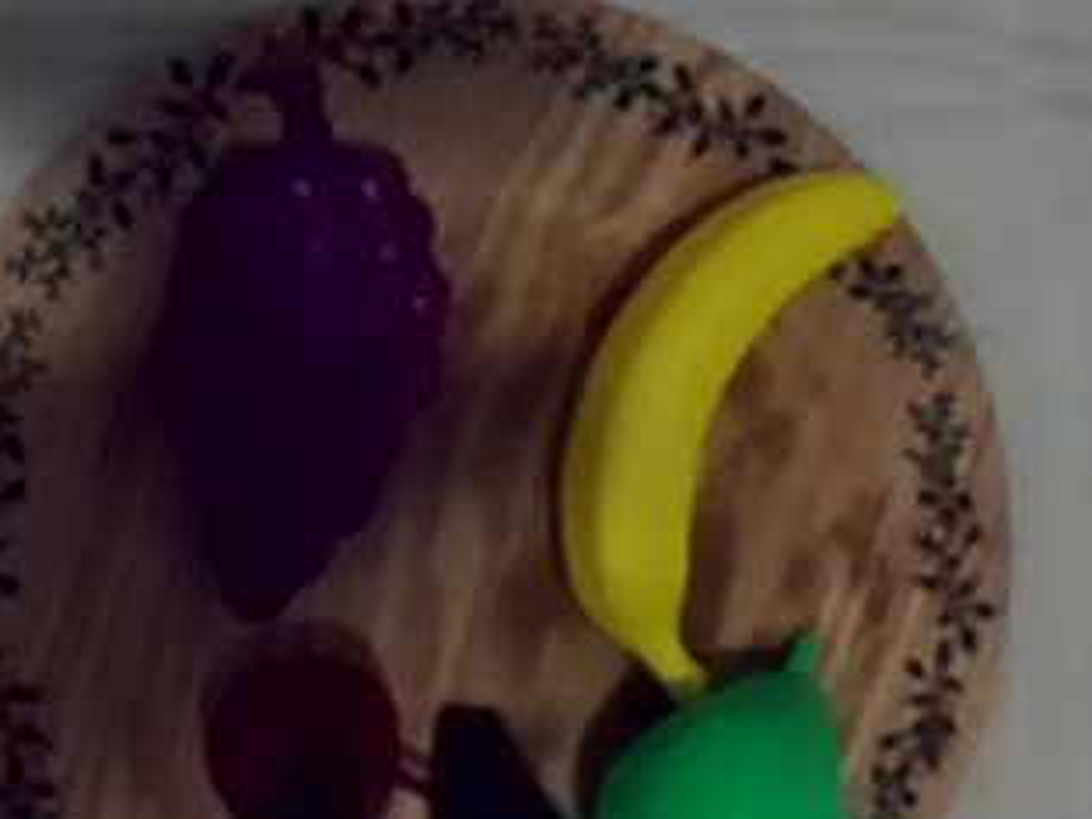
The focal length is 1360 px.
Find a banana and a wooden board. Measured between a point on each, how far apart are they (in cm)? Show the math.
Banana: pixel (771, 239), depth ≈ 34.8 cm
Wooden board: pixel (575, 124), depth ≈ 37.2 cm
Difference across the image ≈ 6.1 cm
Depth difference = 37.2 − 34.8 = 2.4 cm
Total distance = √(difference across the image² + depth difference²) = √(6.1² + 2.4²) = 6.6 cm
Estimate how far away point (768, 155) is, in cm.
38.5
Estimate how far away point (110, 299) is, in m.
0.34
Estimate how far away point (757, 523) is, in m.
0.39
